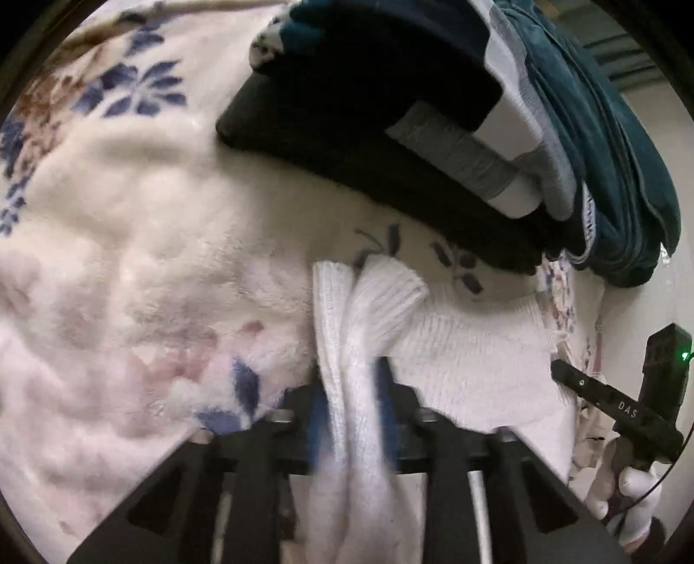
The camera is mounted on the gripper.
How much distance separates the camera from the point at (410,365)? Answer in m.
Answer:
0.135 metres.
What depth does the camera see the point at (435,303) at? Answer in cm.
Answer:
15.5 centimetres.
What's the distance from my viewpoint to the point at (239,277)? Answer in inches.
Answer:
4.0 inches.
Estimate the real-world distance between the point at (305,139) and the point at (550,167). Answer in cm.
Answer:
11.7 centimetres.
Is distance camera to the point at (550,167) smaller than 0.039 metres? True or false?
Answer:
False.
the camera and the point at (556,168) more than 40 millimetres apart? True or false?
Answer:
True.
